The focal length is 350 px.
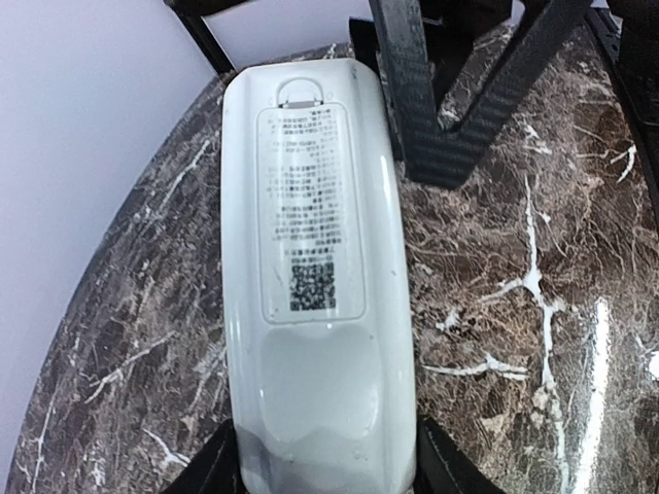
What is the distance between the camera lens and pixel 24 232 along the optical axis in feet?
1.349

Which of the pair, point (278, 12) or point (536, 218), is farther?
point (278, 12)

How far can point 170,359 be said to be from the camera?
31.6cm

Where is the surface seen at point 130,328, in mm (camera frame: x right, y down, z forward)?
(-222, 94, 363)

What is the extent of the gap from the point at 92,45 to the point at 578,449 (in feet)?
2.638

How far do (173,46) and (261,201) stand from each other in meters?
0.738

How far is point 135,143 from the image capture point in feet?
1.899

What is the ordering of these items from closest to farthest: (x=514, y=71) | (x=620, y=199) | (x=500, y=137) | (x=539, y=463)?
(x=514, y=71), (x=539, y=463), (x=620, y=199), (x=500, y=137)

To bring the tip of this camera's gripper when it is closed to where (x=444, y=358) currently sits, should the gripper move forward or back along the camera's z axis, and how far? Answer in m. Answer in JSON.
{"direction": "forward", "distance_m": 0.130}

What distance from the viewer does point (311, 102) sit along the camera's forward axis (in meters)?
0.088

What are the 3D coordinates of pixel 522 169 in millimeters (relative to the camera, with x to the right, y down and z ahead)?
(178, -70, 273)

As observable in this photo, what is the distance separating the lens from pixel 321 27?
23.06 inches

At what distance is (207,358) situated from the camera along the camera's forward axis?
0.300 m

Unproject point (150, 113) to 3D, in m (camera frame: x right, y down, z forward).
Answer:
(-0.333, -0.263, 0.601)

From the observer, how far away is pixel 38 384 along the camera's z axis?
1.287 ft

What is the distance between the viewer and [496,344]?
0.212 metres

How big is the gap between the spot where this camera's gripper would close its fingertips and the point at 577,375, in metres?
0.186

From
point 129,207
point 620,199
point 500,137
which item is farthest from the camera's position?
point 129,207

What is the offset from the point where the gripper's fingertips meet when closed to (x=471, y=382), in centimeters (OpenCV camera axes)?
(9.6, 3.4, 11.4)

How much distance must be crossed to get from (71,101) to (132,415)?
1.639 feet

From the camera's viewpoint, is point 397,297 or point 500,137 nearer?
point 397,297

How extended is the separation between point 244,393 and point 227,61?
826 millimetres

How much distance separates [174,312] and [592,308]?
37.7 cm

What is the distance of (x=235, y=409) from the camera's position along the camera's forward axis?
3.19 inches

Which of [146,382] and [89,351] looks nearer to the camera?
[146,382]

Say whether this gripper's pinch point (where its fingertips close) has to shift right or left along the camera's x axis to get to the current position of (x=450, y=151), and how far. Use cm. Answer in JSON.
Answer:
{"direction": "right", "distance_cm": 3.0}

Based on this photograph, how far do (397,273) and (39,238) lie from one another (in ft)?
1.911
